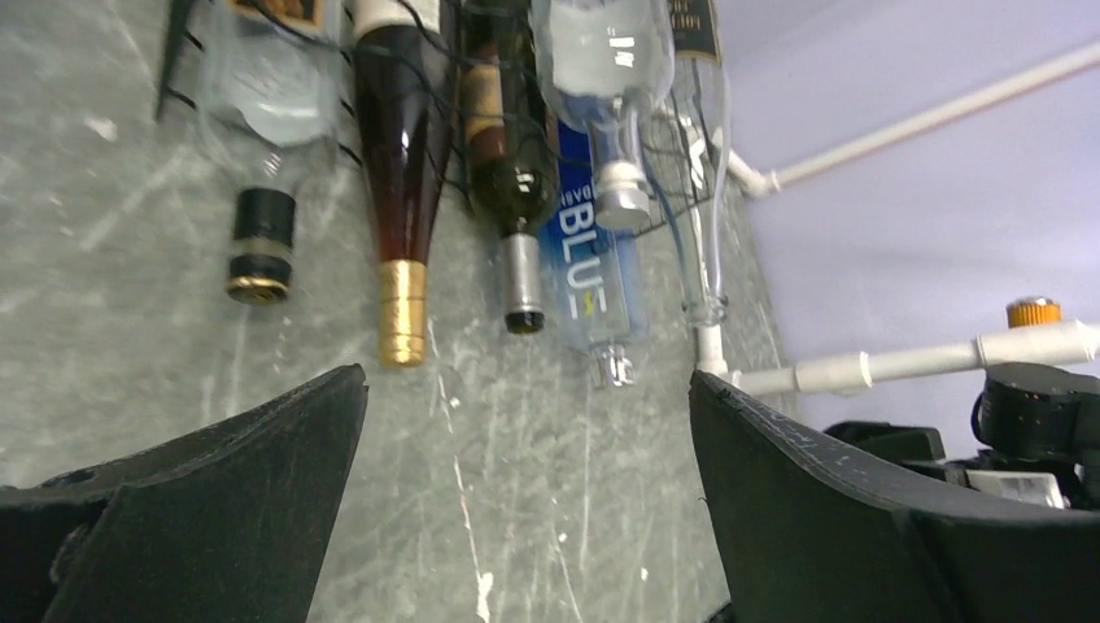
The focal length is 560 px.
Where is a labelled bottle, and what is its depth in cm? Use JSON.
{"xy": [269, 77], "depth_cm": 28.6}
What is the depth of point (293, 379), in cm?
33.1
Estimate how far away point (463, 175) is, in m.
0.46
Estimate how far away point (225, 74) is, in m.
0.28
